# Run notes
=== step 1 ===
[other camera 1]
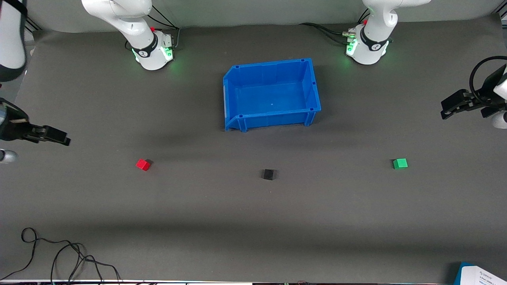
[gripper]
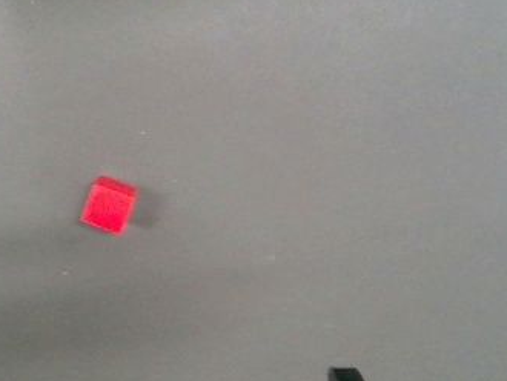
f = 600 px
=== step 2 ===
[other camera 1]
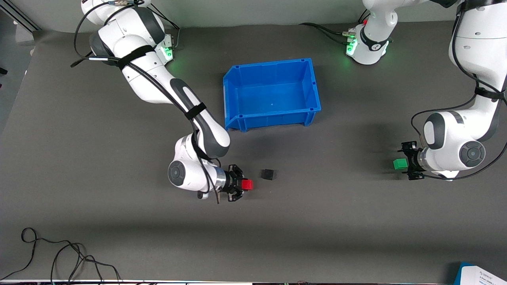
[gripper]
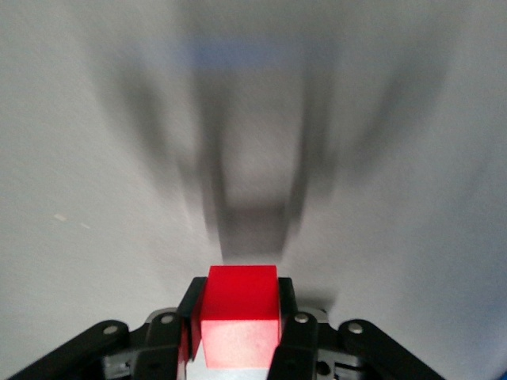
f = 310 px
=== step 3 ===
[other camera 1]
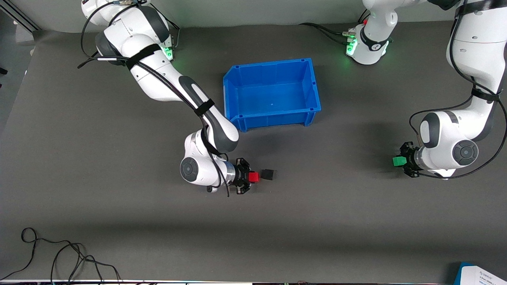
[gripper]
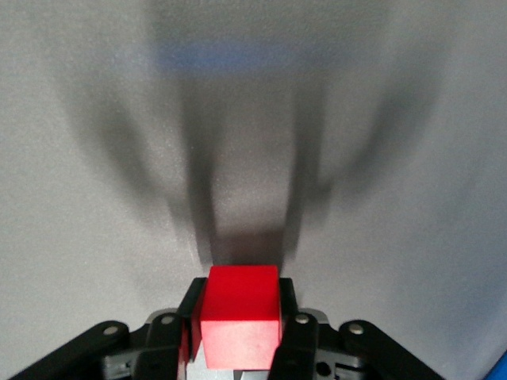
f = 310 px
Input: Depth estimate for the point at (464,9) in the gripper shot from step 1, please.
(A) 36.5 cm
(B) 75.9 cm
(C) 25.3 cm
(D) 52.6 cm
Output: (D) 52.6 cm
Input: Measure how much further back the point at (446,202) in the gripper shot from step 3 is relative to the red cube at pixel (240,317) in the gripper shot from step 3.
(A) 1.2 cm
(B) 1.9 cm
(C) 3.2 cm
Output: (C) 3.2 cm
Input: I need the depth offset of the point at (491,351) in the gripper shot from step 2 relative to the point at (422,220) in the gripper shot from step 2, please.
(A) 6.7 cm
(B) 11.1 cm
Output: (B) 11.1 cm
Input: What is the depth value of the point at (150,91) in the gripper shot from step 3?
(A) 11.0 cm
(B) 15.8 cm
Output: (A) 11.0 cm
